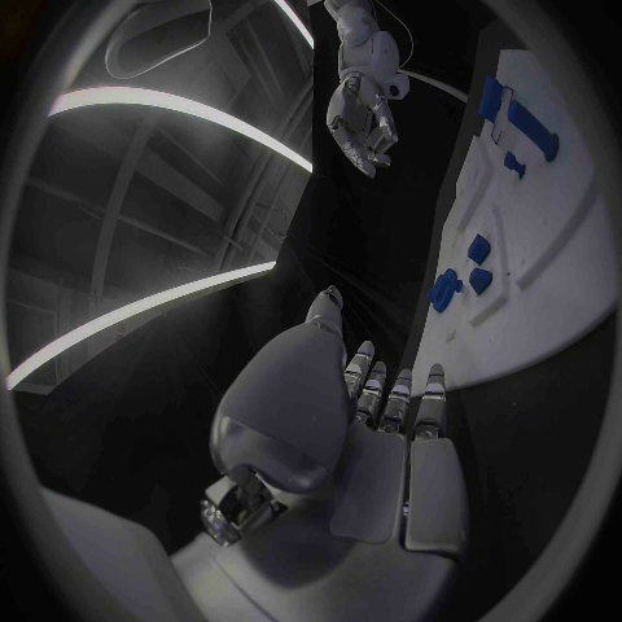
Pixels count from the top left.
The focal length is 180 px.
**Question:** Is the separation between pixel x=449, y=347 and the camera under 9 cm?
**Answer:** No

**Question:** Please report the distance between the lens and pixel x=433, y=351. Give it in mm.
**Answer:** It's roughly 192 mm from the lens.

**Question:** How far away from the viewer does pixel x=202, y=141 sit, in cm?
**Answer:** Somewhere near 135.9 cm.

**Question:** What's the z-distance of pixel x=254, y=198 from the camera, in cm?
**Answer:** 205.8 cm, roughly.

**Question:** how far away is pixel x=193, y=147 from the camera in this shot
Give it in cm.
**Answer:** Somewhere near 130.7 cm.

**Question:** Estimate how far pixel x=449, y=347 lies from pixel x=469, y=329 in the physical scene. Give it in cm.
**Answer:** Looks like 3.5 cm.

